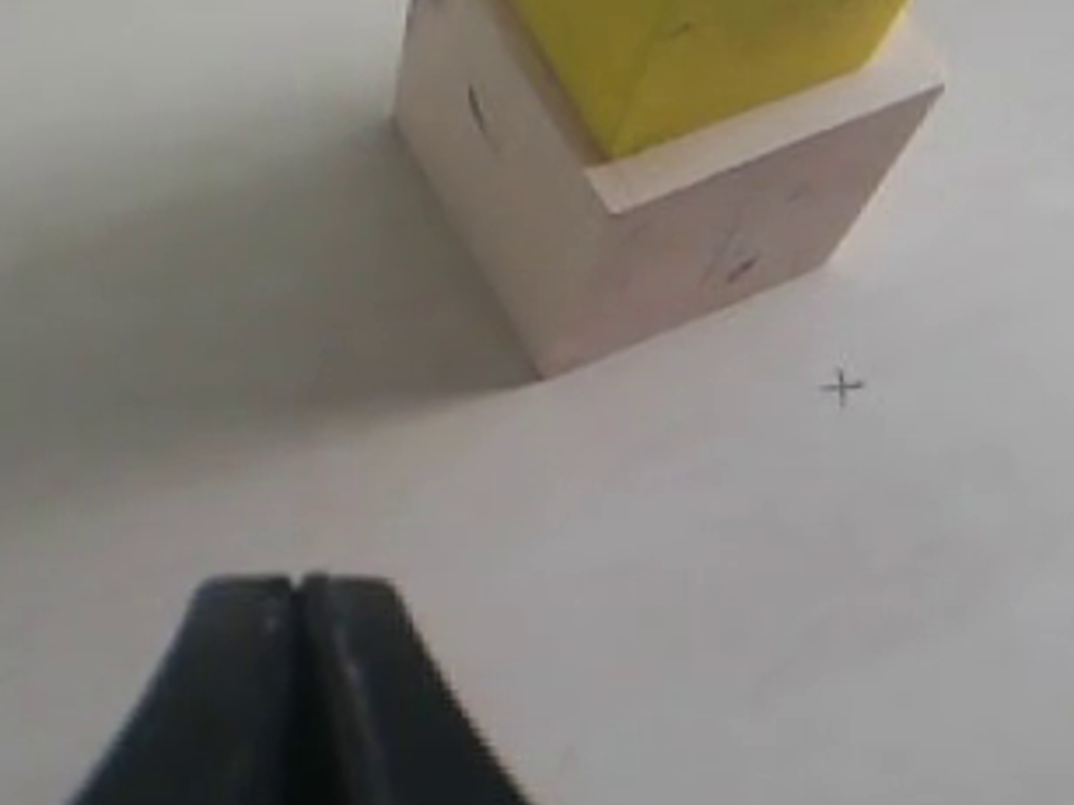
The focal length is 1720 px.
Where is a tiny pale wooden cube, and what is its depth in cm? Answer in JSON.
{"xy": [599, 257], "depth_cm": 34.3}
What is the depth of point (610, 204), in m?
0.326
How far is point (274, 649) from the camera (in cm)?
10.3
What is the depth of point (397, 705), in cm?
9.6
